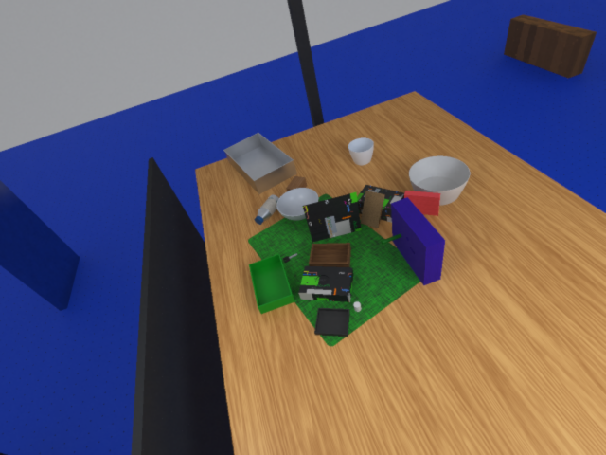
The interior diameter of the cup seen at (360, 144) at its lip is 9.3 centimetres.
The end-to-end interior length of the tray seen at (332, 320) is 7.8 centimetres.
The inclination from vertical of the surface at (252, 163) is 90°.
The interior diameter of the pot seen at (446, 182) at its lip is 17.8 centimetres.
